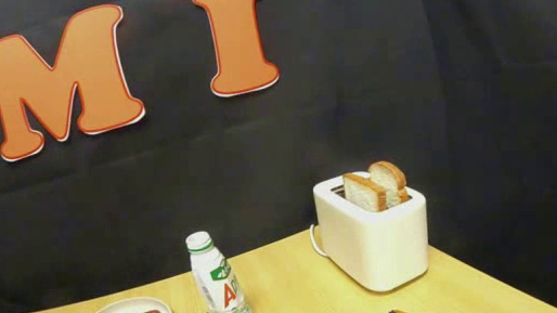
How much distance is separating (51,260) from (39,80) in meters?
0.488

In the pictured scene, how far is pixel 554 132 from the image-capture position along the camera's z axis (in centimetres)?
61.9

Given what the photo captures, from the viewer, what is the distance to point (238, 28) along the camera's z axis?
757 millimetres

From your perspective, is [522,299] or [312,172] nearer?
[522,299]

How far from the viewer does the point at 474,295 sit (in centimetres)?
43.3

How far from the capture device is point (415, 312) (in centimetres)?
44.3

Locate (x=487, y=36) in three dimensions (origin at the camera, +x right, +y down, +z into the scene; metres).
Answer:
(0.526, -0.355, 0.715)

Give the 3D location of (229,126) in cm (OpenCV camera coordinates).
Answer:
(-11.5, -8.0, 79.9)

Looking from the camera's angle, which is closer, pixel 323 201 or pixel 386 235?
pixel 386 235

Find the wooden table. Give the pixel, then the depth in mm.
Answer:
(466, 301), 426 mm

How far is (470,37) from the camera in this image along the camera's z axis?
2.503ft

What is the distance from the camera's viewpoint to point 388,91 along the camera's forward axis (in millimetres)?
911

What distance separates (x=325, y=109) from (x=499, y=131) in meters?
0.468

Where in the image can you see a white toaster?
(370,234)

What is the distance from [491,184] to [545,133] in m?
0.242

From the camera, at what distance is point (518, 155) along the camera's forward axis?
0.727 meters

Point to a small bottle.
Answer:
[219,296]

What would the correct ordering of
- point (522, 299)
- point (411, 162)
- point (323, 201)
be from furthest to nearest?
point (411, 162) > point (323, 201) > point (522, 299)

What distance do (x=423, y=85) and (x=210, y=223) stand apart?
0.735m

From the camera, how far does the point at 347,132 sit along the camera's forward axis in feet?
2.976
